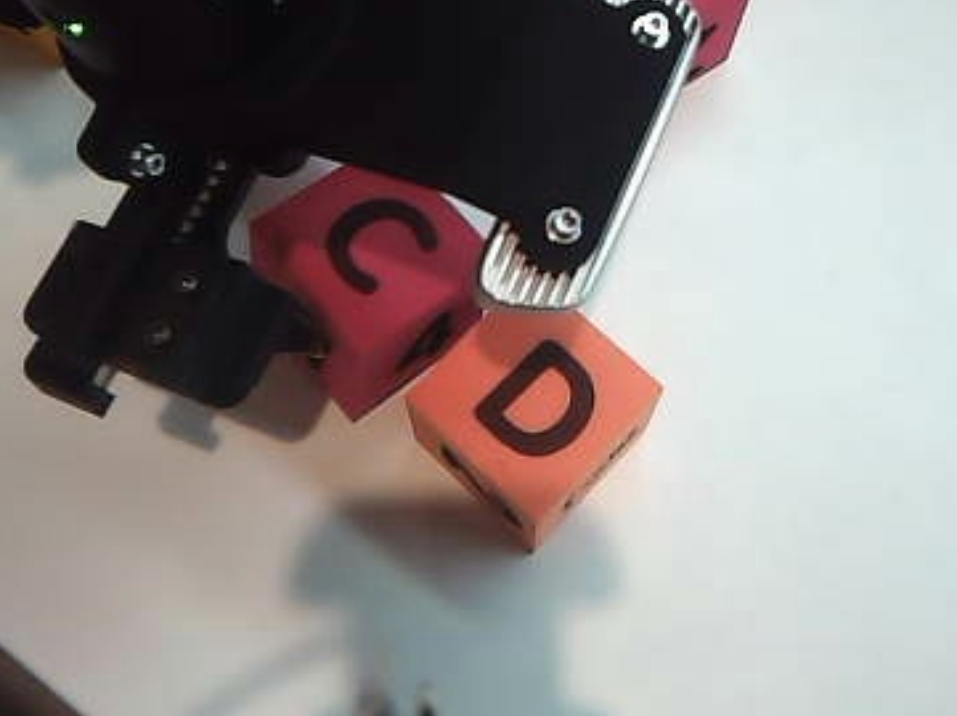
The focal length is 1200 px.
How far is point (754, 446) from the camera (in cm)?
37.3
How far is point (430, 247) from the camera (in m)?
0.34
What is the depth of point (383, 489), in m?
0.37
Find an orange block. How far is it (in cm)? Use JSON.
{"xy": [534, 404], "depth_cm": 32.5}
